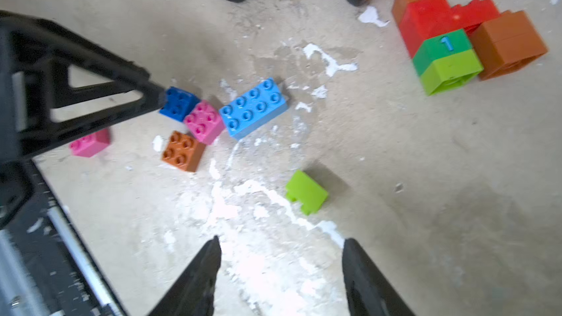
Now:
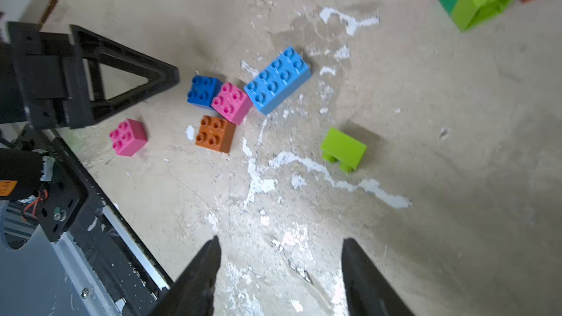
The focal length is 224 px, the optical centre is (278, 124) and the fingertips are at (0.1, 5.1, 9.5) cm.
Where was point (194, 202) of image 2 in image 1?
[152, 218]
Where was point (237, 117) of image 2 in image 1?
[209, 138]
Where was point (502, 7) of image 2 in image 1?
[463, 82]
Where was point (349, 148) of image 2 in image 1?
[312, 193]
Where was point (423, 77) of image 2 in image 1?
[388, 131]
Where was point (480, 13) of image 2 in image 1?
[444, 85]
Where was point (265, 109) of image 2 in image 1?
[237, 135]
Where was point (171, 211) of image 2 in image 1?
[126, 224]
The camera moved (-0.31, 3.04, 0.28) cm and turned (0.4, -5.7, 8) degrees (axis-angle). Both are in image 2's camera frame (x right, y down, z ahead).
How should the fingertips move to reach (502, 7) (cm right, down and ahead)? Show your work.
Same point in image 1: (463, 82)
Lens distortion: small, but non-square pixels can throw off triangulation
Depth ≈ 18.2 cm
Right of the camera ≈ 18.3 cm
Down from the camera ≈ -9.0 cm
From the fingertips = (right, down, depth) − fingertips = (18.3, -9.0, 18.2) − (0.1, 5.1, 9.5) = (18.2, -14.1, 8.7) cm
Is that point where the fingertips would close? no
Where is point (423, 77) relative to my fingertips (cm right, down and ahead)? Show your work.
Same point in image 1: (388, 131)
Lens distortion: small, but non-square pixels can throw off triangulation
Depth ≈ 19.8 cm
Right of the camera ≈ 12.8 cm
Down from the camera ≈ -4.0 cm
From the fingertips = (right, down, depth) − fingertips = (12.8, -4.0, 19.8) − (0.1, 5.1, 9.5) = (12.7, -9.1, 10.3) cm
Is that point where the fingertips would close? no
